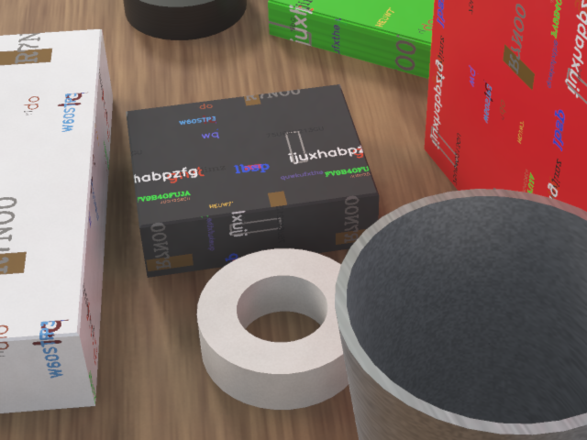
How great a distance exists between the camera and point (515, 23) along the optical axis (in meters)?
0.391

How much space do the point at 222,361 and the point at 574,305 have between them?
0.123 m

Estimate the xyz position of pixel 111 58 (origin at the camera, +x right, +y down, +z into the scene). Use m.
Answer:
(-0.087, -0.077, 0.551)

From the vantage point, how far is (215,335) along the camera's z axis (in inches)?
15.53

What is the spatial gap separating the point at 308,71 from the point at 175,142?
104 millimetres

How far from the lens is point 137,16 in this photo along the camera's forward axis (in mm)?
562

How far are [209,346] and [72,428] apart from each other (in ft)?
0.177

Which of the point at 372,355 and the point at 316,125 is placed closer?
the point at 372,355

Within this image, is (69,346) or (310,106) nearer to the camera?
(69,346)

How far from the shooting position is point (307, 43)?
554 mm

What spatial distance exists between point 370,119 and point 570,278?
0.203m

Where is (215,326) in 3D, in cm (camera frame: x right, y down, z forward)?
(-2.7, 3.7, 39.8)

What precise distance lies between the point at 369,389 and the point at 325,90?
22.4 centimetres

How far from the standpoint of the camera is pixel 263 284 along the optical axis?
41.6 cm

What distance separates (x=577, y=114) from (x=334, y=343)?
0.110 meters

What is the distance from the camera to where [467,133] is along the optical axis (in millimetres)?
450

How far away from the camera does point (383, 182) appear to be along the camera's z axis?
0.480 m

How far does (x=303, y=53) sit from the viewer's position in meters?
0.550

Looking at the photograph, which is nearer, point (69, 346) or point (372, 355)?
point (372, 355)

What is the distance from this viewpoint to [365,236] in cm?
30.8

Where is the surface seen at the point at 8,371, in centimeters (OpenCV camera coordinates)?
(-9.4, 5.0, 38.1)

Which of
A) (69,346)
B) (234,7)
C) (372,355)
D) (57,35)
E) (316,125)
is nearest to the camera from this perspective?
(372,355)

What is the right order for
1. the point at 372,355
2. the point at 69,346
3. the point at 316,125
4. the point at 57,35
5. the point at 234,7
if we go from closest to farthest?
1. the point at 372,355
2. the point at 69,346
3. the point at 316,125
4. the point at 57,35
5. the point at 234,7
